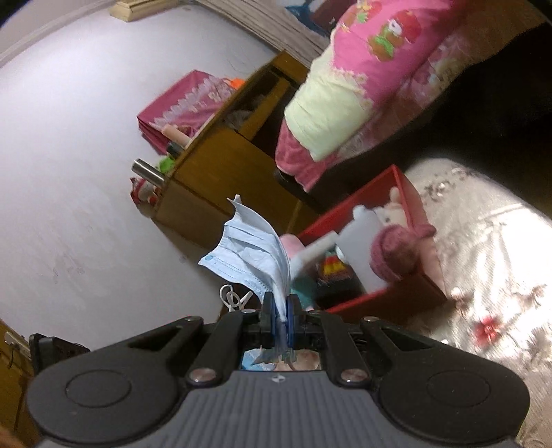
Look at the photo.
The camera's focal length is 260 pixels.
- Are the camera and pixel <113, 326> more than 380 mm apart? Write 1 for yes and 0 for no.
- 1
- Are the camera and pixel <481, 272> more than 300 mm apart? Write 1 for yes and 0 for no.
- 0
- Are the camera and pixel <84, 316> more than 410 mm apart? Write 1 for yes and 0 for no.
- 1
